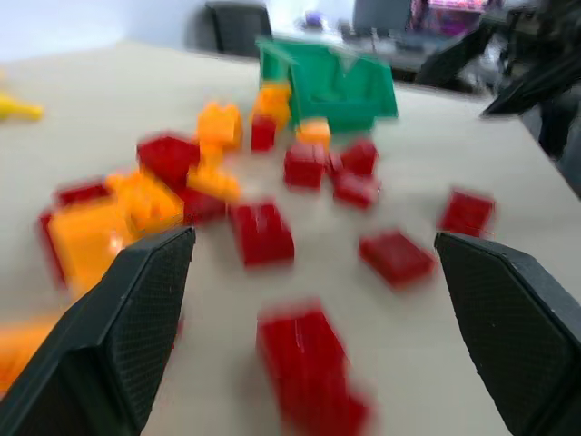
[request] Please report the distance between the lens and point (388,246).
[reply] 21.8 cm.
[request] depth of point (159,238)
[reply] 8.7 cm.
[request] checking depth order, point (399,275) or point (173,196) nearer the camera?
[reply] Point (399,275).
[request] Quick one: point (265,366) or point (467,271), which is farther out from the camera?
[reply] Point (265,366).
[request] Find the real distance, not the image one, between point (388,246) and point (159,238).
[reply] 16.1 cm.
